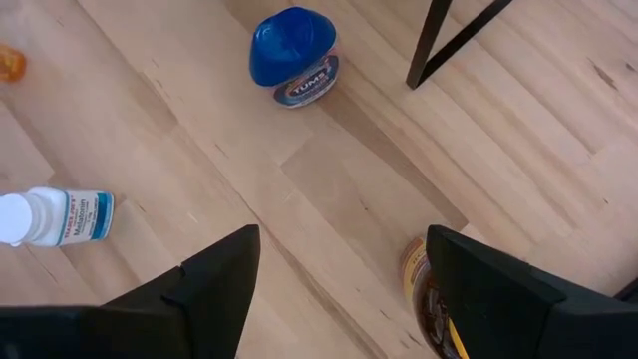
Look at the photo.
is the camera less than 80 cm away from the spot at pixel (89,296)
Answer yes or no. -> yes
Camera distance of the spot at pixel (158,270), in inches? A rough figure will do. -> approx. 13 in
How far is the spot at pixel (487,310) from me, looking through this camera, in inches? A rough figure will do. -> approx. 3 in
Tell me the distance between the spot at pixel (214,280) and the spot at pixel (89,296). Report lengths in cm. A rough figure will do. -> approx. 35 cm
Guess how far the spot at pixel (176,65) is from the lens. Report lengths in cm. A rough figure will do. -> approx. 33 cm
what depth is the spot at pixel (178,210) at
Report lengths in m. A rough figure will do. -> approx. 0.32 m
